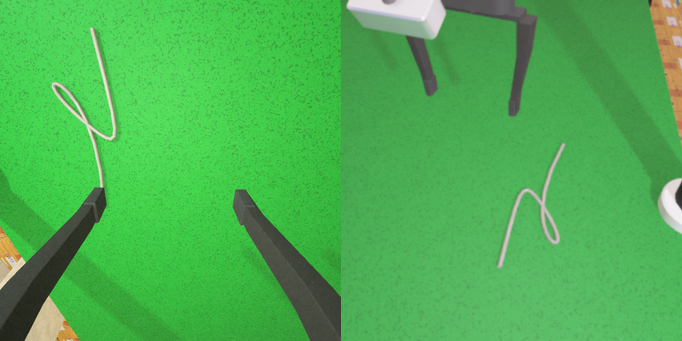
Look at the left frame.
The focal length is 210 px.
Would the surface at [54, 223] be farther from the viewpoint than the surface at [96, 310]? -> No.
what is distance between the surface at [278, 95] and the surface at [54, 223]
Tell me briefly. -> The Euclidean distance from the surface at [278, 95] to the surface at [54, 223] measures 0.387 m.
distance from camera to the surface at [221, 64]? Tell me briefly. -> Looking through the camera, the surface at [221, 64] is about 0.253 m away.
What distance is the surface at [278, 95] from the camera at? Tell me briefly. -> The camera is separated from the surface at [278, 95] by 0.268 m.
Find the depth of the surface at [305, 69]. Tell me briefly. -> In camera coordinates, the surface at [305, 69] has a depth of 0.255 m.
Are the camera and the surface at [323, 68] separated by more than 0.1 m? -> Yes.
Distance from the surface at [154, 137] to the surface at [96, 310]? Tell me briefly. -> Straight-line distance, the surface at [96, 310] to the surface at [154, 137]: 0.411 m.
